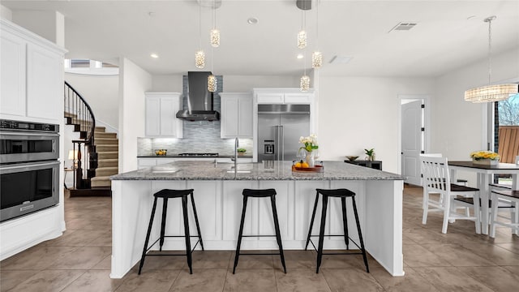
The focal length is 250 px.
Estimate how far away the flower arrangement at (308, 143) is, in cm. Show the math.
Endpoints: (298, 142), (317, 142)
True size ≈ 20.5 cm
Apparent size = 317 − 298 = 19 px
Distance = focal length × true size / apparent size = 250 × 20.5 / 19 = 269.7 cm
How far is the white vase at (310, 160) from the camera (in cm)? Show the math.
Endpoints: (310, 151), (310, 167)
True size ≈ 16.8 cm
Apparent size = 167 − 151 = 16 px
Distance = focal length × true size / apparent size = 250 × 16.8 / 16 = 262.5 cm
